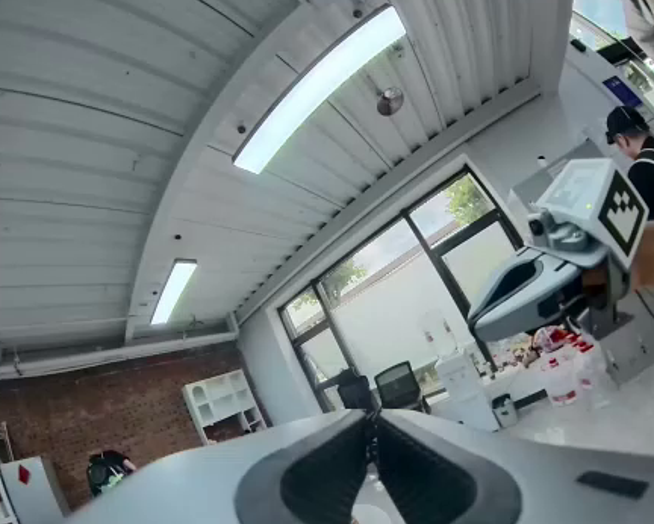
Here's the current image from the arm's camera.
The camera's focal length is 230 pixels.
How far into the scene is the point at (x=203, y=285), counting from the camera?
2.91 metres

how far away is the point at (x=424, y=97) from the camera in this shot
1.75 metres

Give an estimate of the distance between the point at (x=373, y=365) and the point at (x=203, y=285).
2.52 metres

